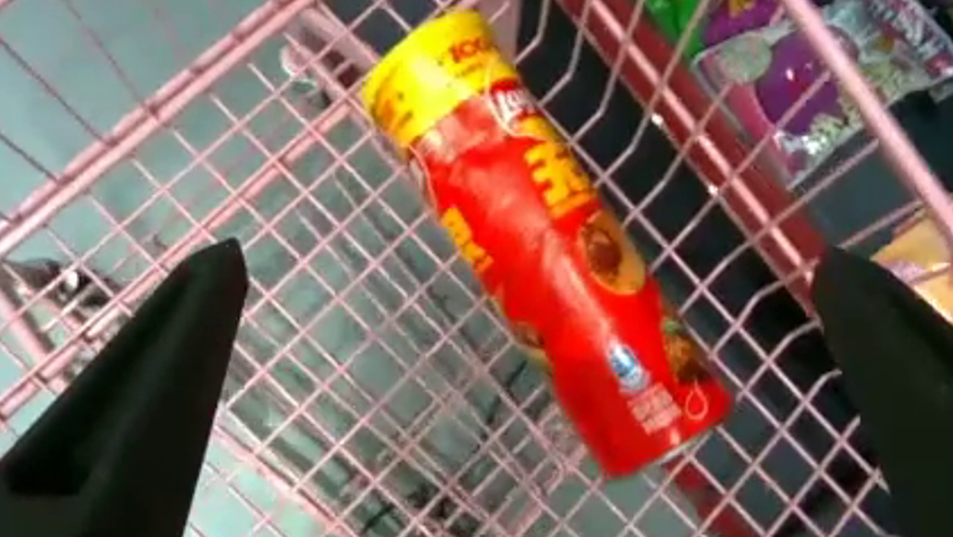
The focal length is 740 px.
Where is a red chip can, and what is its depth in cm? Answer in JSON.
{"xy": [542, 243], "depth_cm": 28.7}
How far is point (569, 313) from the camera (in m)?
0.287
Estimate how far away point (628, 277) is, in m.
0.290
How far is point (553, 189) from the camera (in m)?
0.290
